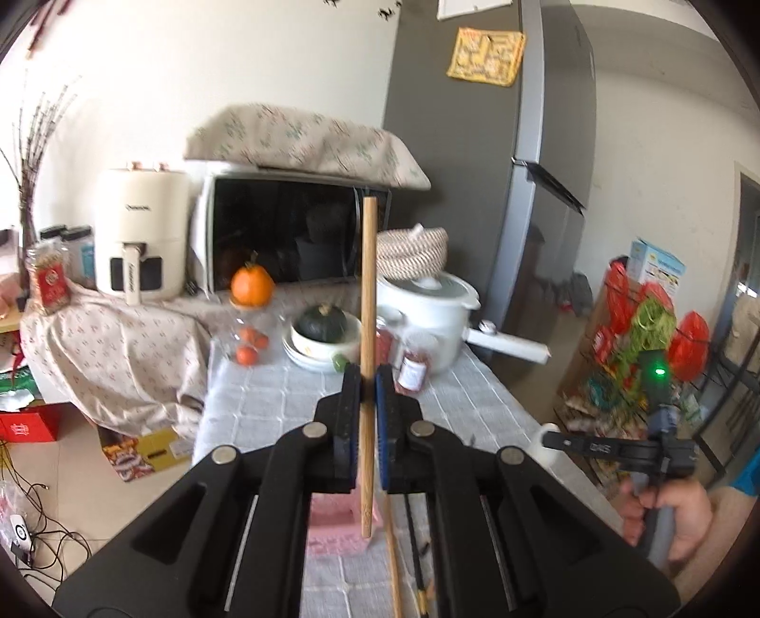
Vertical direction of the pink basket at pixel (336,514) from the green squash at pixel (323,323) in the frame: down
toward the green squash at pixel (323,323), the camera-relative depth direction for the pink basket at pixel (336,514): farther
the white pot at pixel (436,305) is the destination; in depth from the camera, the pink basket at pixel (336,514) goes farther
